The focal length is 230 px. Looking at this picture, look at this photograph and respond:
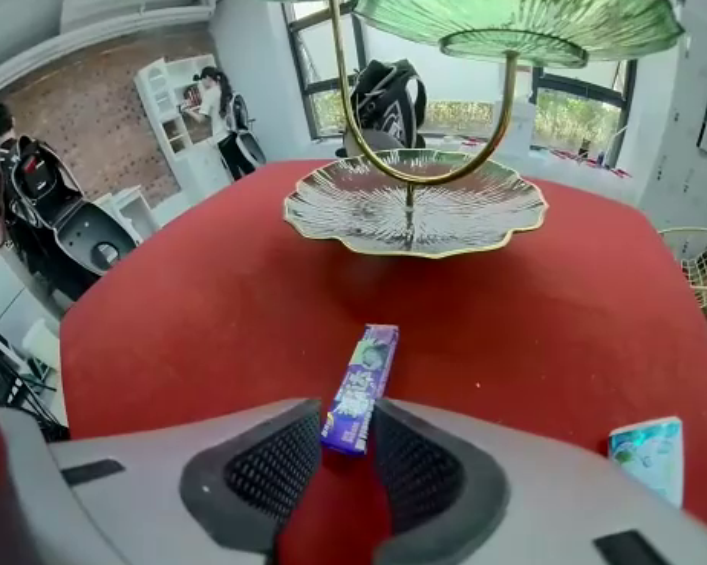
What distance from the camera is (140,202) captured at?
180.6 centimetres

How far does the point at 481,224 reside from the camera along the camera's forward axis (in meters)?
0.19

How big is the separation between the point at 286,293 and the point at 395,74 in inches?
29.86

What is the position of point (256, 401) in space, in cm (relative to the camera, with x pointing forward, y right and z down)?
(13.1, -6.2, 7.6)

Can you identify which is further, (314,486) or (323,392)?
(323,392)

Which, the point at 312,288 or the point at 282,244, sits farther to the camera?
the point at 282,244

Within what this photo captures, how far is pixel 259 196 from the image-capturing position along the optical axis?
0.39 metres

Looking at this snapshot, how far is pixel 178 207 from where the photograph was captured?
2.63 meters

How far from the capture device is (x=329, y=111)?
105.79 inches

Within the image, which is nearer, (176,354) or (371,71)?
(176,354)

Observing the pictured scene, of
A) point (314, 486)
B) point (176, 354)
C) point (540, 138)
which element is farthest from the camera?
point (540, 138)

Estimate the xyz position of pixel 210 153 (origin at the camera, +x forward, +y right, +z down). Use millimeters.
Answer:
(2299, -1703, -1546)

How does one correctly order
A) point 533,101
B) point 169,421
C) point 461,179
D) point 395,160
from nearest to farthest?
point 169,421
point 461,179
point 395,160
point 533,101

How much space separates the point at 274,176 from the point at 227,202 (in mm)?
124

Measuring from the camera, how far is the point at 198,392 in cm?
13.8

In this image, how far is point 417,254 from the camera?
13.2cm

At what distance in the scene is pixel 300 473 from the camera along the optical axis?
78 mm

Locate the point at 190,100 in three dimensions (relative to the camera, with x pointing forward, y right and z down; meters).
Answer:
(2.147, -2.089, -2.366)

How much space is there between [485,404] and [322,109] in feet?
11.78

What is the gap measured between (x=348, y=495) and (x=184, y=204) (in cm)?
368.6

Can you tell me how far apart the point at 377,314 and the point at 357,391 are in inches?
2.61

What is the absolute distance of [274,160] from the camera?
3.23 m

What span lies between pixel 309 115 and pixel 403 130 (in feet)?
9.23
